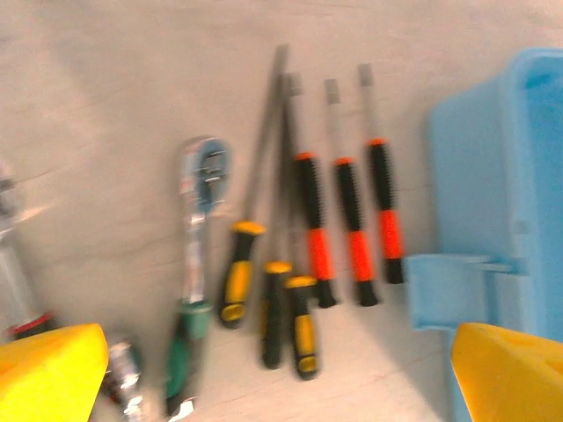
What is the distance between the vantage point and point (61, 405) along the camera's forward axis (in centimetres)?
7.5

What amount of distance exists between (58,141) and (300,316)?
163 mm

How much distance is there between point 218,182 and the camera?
0.189 meters

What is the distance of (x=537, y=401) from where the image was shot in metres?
0.065

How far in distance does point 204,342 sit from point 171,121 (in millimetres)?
128

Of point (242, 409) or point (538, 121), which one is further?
point (538, 121)

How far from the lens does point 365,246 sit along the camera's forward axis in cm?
22.0

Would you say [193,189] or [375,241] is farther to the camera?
[375,241]

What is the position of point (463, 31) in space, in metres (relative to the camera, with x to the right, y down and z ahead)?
(0.139, -0.135, 0.255)

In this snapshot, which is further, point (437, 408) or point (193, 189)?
point (437, 408)

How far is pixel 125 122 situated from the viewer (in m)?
0.188

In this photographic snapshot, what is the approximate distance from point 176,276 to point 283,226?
6.9 cm

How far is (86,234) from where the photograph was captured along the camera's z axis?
182mm

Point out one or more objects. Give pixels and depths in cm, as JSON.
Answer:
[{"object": "green-handled ratchet", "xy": [198, 255], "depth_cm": 19.0}]

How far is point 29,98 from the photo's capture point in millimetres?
175

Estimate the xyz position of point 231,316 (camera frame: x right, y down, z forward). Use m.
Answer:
(-0.025, 0.058, 0.190)

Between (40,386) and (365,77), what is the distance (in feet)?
0.758

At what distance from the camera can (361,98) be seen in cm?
23.0
